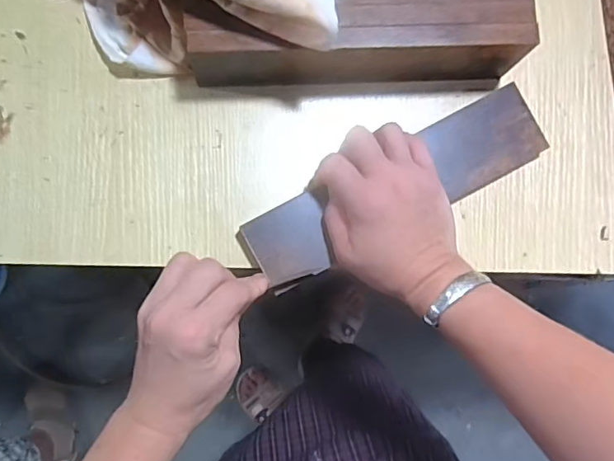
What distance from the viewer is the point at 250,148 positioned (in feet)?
1.371

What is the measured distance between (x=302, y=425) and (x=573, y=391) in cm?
42.4

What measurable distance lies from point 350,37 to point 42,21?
0.804 ft

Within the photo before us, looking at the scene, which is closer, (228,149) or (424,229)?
(424,229)

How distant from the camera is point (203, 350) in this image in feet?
1.028

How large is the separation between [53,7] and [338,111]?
240 millimetres

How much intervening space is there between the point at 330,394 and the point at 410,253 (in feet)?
1.264

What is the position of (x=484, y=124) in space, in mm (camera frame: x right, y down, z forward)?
(139, -82, 422)

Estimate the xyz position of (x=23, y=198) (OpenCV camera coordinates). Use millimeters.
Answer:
(-223, -24, 392)

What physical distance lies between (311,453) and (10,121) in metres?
0.449

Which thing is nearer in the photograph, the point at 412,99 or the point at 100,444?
the point at 100,444

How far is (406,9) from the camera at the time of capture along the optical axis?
0.380 m

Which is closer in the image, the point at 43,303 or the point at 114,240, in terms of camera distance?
the point at 114,240

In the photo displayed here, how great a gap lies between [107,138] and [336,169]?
0.614 ft

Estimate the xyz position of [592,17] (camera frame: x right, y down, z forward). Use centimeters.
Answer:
(24.0, -17.7, 46.1)

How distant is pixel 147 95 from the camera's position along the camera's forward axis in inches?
16.27

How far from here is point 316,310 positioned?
121.1 centimetres

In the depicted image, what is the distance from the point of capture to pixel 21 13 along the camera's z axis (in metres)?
0.408

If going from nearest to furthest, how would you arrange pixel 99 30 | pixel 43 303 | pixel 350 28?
pixel 350 28 → pixel 99 30 → pixel 43 303

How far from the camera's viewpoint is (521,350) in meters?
0.308

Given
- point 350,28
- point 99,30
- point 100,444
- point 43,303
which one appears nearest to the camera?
point 100,444

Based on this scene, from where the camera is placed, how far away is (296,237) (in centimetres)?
39.9

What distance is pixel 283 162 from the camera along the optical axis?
0.417m
